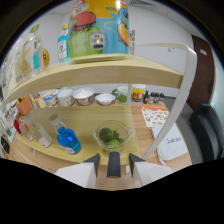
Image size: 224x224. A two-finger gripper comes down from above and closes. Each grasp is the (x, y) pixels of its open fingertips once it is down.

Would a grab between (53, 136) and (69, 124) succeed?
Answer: Yes

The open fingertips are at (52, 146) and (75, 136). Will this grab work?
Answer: No

